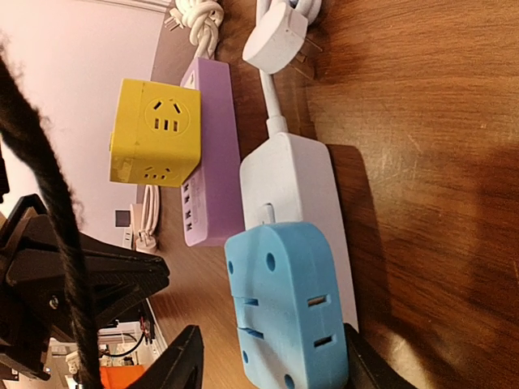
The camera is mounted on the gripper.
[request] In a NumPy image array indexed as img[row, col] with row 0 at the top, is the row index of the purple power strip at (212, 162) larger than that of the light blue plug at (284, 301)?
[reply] no
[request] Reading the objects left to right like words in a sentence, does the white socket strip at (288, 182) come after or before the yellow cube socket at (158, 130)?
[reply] after
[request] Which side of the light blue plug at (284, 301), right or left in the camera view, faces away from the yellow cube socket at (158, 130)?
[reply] right
